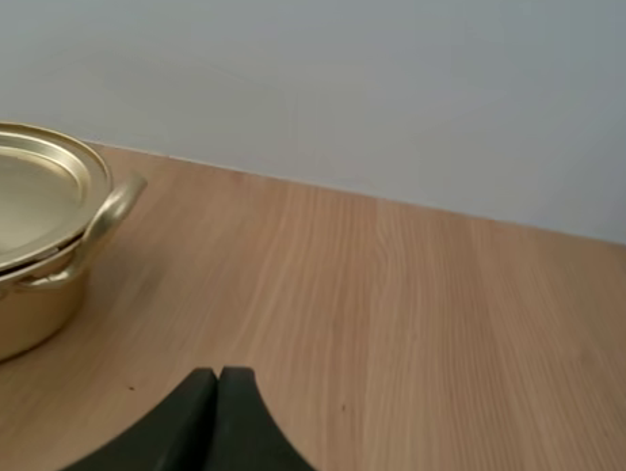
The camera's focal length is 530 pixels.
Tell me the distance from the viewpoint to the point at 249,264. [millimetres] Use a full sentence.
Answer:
The z-distance from the camera to the point at 249,264 is 375 millimetres.
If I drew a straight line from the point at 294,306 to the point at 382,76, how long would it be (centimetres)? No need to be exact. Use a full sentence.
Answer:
The real-world distance between the point at 294,306 and the point at 382,76 is approximately 21 centimetres.
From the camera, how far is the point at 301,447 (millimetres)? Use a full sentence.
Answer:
The distance from the camera to the point at 301,447 is 254 millimetres.
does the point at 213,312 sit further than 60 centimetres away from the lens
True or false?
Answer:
false
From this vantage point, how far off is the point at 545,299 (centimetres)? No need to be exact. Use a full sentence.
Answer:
The point at 545,299 is at a depth of 40 centimetres.
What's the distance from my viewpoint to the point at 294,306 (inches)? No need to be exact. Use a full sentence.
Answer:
Looking through the camera, the point at 294,306 is about 14 inches away.
